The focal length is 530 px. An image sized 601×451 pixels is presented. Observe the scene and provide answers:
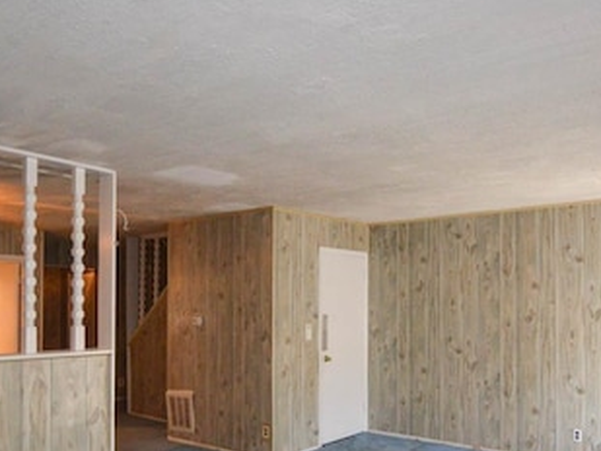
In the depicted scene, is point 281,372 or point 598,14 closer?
point 598,14

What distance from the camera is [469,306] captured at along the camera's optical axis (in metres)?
5.51

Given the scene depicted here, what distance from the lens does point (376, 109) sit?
8.84 feet

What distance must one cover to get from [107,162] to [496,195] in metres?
3.19

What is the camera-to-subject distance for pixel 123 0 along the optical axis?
1.86 metres

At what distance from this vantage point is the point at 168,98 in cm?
268

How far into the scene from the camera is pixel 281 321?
5266 mm

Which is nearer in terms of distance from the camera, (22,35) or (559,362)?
(22,35)

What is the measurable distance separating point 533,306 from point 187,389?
3.84 metres

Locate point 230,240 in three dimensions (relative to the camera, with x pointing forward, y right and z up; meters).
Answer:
(5.76, -0.71, -0.19)

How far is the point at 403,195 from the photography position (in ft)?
15.6

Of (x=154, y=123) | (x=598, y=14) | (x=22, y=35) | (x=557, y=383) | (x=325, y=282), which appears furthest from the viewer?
(x=325, y=282)

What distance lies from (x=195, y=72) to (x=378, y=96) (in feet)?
2.66

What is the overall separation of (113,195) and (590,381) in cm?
442

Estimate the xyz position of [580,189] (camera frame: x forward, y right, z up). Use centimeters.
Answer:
(434, 240, 30)

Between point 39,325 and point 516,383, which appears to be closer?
point 516,383

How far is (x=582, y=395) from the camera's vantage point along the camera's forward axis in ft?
15.1

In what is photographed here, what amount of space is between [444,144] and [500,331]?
2813 millimetres

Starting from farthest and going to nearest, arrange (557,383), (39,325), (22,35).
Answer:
(39,325) > (557,383) > (22,35)

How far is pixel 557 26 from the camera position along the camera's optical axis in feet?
6.06

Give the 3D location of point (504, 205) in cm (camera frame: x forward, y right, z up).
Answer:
(512, 204, 19)

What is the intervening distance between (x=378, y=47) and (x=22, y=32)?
1283 millimetres

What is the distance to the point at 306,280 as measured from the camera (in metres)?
5.62
